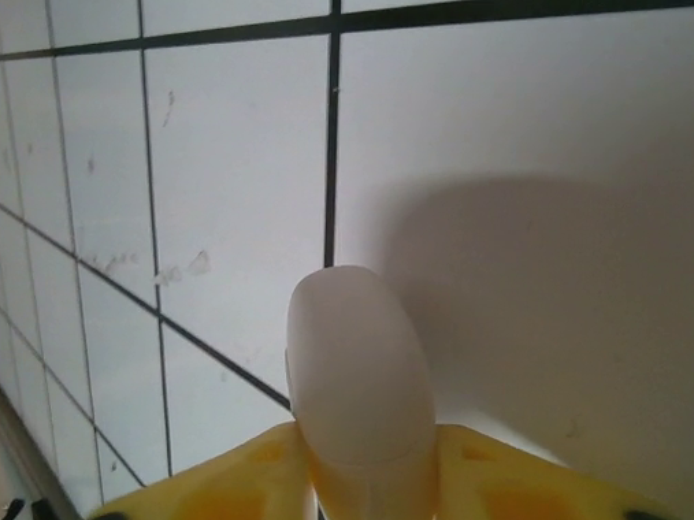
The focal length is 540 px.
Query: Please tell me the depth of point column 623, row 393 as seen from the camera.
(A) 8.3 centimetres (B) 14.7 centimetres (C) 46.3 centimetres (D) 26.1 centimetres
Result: A
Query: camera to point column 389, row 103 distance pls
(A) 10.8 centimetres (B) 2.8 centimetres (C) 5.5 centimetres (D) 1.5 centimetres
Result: A
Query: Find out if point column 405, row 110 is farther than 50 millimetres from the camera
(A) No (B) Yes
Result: B
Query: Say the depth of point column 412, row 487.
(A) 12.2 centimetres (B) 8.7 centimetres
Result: B
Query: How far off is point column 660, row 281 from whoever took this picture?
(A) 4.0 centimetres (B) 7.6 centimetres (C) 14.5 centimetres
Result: B
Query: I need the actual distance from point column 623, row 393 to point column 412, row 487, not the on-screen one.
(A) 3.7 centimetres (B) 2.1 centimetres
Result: A
